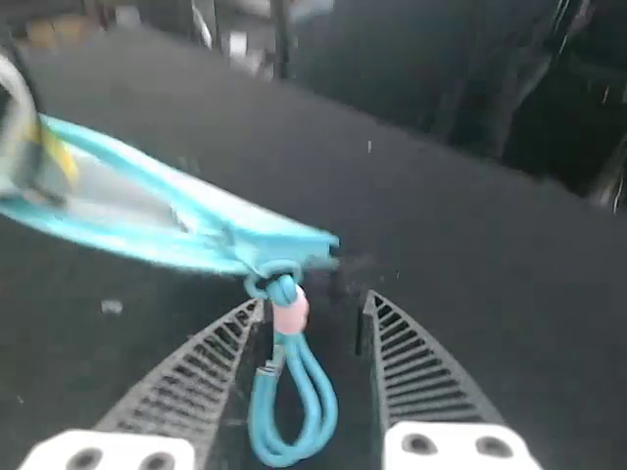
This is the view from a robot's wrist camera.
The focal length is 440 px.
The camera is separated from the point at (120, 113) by 0.461 m.
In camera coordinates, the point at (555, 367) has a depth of 0.285 m.
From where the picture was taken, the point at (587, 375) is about 0.281 m away.
